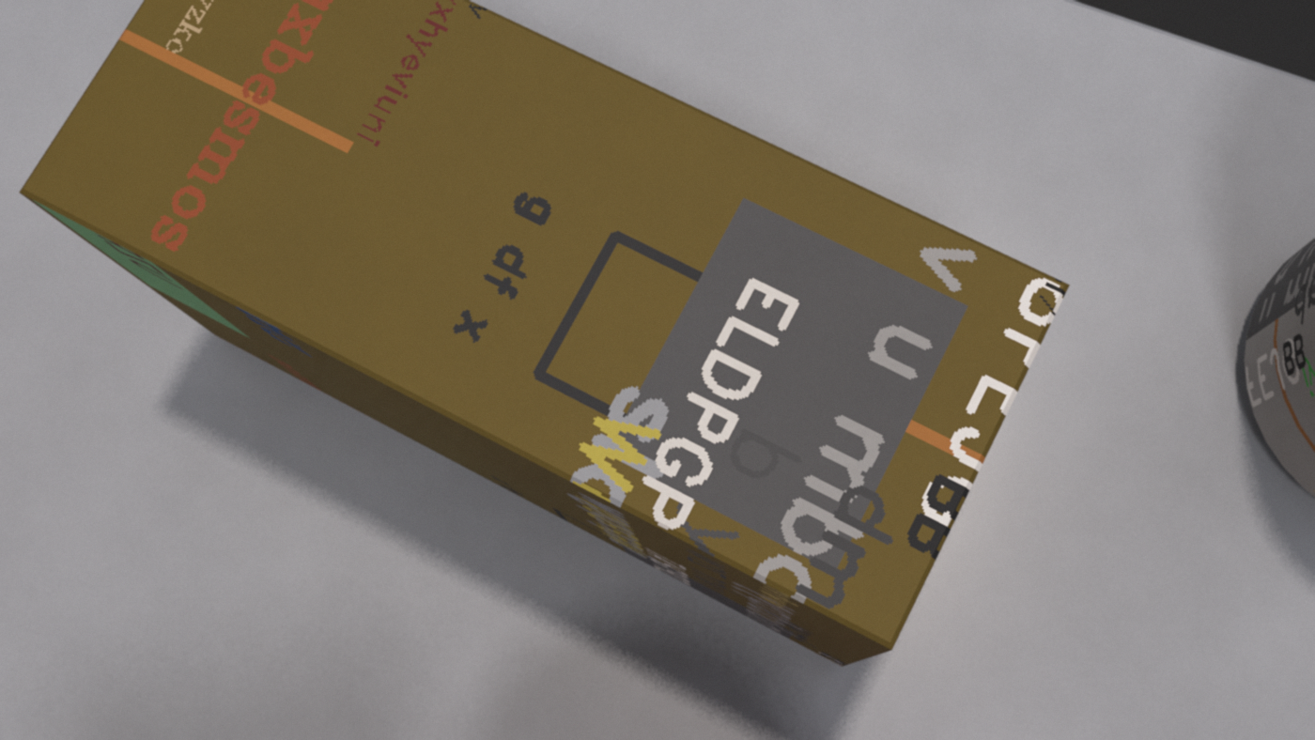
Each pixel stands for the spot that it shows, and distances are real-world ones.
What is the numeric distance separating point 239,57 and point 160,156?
0.82 inches

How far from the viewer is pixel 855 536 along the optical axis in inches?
8.43

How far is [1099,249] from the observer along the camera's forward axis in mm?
320

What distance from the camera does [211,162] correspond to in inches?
9.15

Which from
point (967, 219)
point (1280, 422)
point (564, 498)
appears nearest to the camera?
point (564, 498)

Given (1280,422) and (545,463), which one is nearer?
(545,463)

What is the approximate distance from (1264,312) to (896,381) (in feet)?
0.401

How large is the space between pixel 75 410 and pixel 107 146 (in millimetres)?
108

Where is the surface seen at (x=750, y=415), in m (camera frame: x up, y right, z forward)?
(-0.007, 0.014, 0.219)

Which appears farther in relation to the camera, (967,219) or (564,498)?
(967,219)

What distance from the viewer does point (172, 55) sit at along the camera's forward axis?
0.237 metres

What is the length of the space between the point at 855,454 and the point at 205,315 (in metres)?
0.136

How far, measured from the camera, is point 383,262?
0.227 meters

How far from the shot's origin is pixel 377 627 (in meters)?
0.308

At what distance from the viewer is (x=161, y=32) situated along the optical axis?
0.782 ft

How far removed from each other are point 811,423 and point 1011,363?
32 mm

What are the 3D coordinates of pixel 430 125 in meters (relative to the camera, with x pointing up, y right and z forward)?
(0.040, -0.037, 0.232)

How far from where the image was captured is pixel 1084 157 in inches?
12.80

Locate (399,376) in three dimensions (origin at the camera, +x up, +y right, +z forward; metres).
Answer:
(-0.001, -0.040, 0.223)

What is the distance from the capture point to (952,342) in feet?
0.722

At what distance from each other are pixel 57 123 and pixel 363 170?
145 millimetres

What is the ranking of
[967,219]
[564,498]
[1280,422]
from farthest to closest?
[967,219], [1280,422], [564,498]

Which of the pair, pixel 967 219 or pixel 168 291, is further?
pixel 967 219
